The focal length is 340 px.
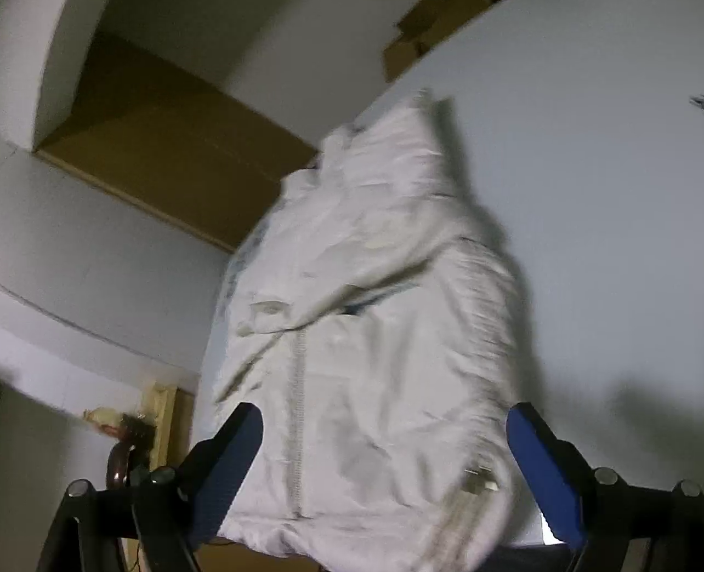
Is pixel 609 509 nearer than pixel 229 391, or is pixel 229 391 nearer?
pixel 609 509

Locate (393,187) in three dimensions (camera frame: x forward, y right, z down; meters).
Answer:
(0.316, 0.039, -0.096)

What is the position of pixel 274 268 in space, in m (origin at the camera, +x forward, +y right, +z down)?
(0.471, -0.109, -0.025)

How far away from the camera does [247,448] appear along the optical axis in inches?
3.74

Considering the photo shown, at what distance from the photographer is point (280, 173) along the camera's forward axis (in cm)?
184.6

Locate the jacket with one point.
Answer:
[364, 348]

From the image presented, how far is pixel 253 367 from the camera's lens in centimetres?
42.9

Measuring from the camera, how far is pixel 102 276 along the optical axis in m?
0.944

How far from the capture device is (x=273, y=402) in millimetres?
335

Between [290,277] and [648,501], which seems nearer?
[648,501]

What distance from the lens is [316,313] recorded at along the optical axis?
337mm

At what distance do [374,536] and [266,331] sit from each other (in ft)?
0.984

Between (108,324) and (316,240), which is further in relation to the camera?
(108,324)

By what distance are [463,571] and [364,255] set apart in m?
0.254

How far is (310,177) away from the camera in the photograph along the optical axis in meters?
0.506

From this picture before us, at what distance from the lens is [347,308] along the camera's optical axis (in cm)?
31.9

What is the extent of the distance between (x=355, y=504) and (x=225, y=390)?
356mm

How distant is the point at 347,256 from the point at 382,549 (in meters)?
0.251
